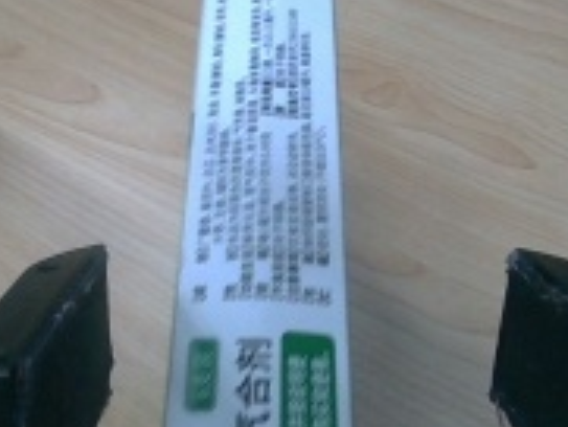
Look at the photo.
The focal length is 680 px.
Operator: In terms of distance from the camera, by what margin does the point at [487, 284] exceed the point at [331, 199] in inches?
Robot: 3.9 inches
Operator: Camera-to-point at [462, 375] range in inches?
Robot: 7.8 inches
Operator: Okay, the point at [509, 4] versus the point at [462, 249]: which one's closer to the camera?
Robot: The point at [462, 249]
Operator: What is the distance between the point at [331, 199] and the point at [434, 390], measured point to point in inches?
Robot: 4.0 inches
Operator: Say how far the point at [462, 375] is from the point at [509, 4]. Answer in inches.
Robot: 6.4 inches
